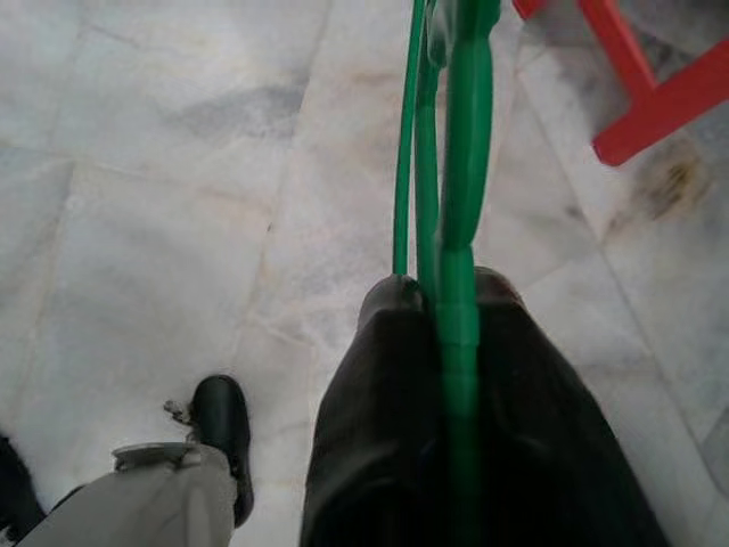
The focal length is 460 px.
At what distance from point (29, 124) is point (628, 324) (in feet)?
3.162

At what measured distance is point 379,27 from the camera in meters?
0.716

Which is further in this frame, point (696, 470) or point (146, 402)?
point (696, 470)

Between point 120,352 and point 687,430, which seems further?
point 687,430

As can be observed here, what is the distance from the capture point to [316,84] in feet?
2.258

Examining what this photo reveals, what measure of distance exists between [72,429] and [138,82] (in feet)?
1.566

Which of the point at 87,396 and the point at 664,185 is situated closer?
the point at 87,396

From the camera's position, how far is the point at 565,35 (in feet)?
2.619

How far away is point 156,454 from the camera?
297mm

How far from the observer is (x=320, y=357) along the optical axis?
2.120 ft

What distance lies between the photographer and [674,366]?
795mm

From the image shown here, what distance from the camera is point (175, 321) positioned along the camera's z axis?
24.46 inches

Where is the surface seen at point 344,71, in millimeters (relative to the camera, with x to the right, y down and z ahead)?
(-32, -305, 699)

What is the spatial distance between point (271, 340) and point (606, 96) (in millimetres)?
707

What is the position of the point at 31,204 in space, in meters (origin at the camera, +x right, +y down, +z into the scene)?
(-0.447, -0.090, 0.611)

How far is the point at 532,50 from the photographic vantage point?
77.9 cm

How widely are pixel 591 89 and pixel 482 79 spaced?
34.86 inches

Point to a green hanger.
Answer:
(457, 217)

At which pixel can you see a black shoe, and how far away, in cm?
[222,422], 59.1 cm
